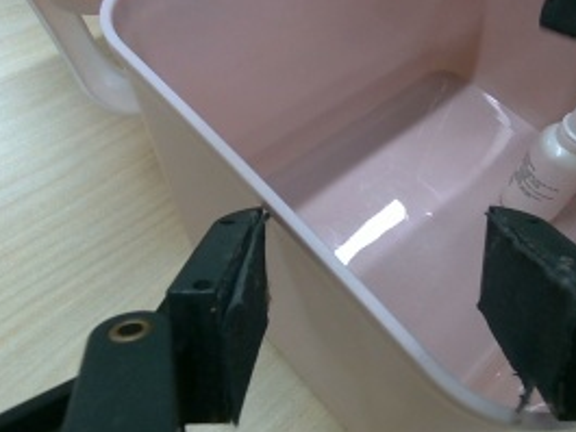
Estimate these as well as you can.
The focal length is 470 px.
How far off is the small white dropper bottle at <555, 166> from whoever took this picture? [millimetres] A rough figure will do.
Answer: about 205 mm
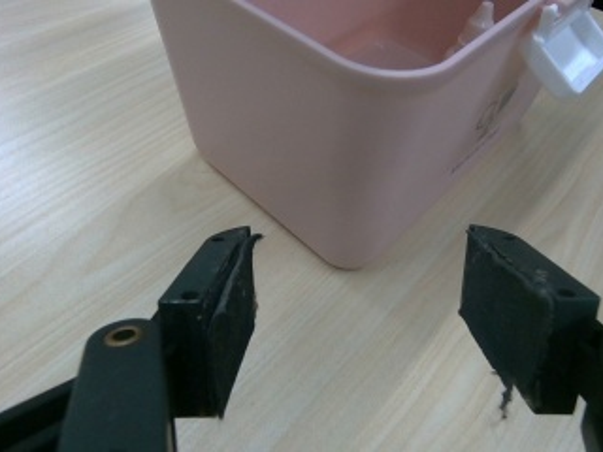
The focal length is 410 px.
How far off is the point at <426, 313> from whoever took this picture? [millimetres] A rough figure will do.
Answer: about 210 mm
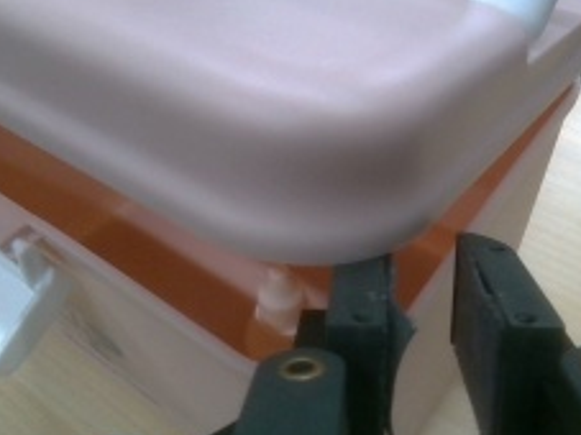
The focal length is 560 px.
How far off is the point at <354, 290> from whoever took this picture? [millimetres] A rough figure will do.
Answer: about 81 mm
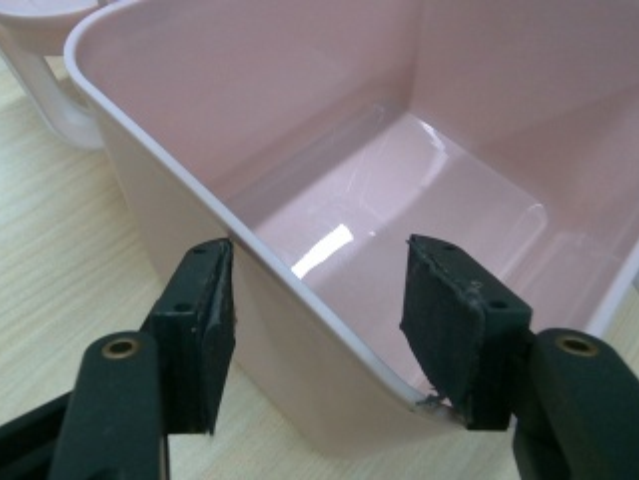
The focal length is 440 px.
How far off is the point at <492, 19> from whoever took this picture? [millimetres] A rough figure will do.
Answer: about 237 mm
